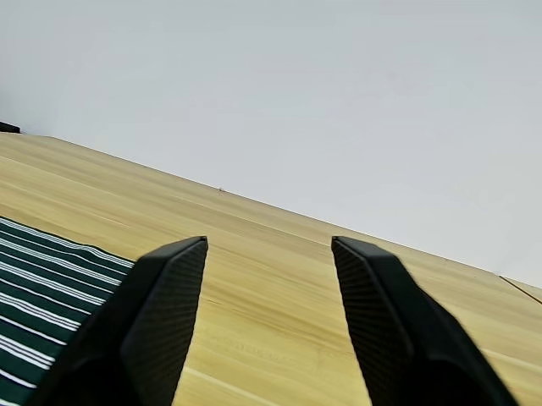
The surface at (323, 208) and the surface at (221, 299) sit about 16.2in from each other.
Seen from the camera, the surface at (331, 13) lies further off than the surface at (221, 299) by about 9.2in.
Measured from the camera, the surface at (323, 208) is 24.9in away.
The camera sees the surface at (67, 304) at a depth of 9.0in.
The surface at (467, 142) appears at a camera distance of 21.1in.
As far as I can tell, the surface at (194, 46) is 23.0in from the camera.
